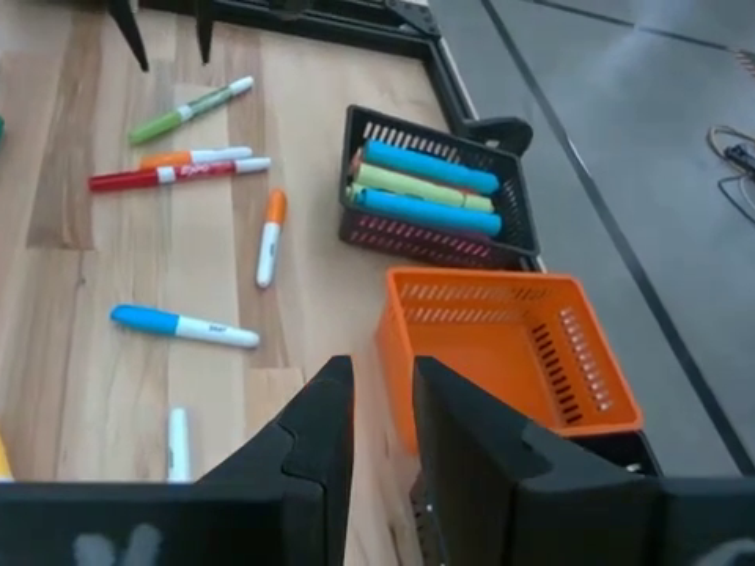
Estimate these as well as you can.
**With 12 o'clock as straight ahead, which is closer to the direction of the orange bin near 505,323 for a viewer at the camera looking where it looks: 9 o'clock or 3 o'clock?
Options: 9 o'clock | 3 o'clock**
3 o'clock

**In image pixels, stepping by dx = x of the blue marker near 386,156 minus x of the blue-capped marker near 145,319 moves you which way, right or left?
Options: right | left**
right

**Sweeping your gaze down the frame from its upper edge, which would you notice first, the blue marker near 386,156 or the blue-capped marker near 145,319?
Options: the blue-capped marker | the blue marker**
the blue marker

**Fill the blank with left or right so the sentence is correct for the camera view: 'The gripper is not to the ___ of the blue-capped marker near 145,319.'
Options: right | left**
left

